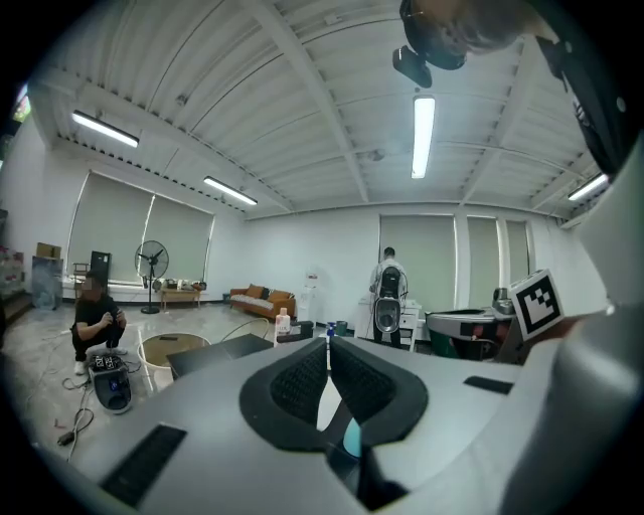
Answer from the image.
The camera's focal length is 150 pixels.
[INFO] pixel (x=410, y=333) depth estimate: 2.07 m
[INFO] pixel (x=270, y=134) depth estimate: 1.59 m
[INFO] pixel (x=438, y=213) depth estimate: 2.51 m
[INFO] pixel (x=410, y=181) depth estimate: 2.26 m
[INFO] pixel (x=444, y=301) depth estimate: 2.37 m
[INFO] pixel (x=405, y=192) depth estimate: 2.60 m
